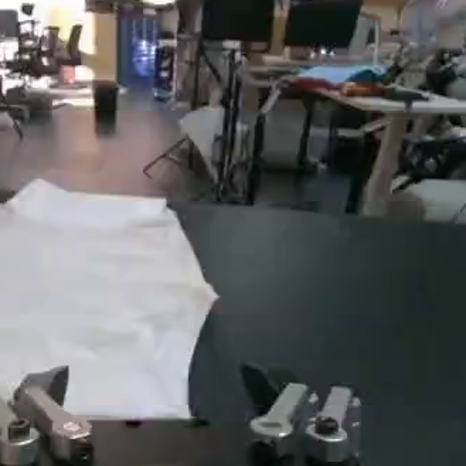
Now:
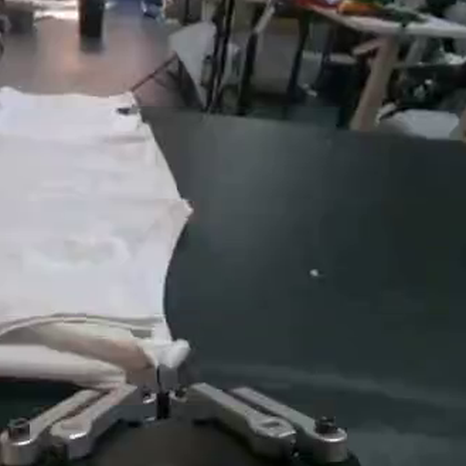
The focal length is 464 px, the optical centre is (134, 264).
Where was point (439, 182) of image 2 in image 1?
out of view
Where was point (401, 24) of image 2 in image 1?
[405, 103]
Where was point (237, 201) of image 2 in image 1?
[252, 304]
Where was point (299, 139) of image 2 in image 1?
[314, 228]
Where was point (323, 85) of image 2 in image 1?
[333, 158]
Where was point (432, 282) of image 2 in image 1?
out of view
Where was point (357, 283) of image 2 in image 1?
[395, 405]
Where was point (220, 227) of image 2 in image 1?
[235, 336]
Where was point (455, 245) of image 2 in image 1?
out of view
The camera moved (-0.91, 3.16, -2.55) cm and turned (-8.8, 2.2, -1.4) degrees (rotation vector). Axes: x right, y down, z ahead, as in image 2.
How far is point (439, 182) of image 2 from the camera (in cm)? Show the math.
Match in image 1: out of view, so can't triangulate
Depth ≈ 46.8 cm
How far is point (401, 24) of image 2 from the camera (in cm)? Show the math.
Match in image 1: (405, 103)
Lens distortion: small
Without the rotation = (405, 103) rotated by (8.8, -2.2, 1.4) degrees = (404, 30)
Parallax in y = 30 − 24 = 6 px, too small to triangulate
Depth ≈ 126.7 cm
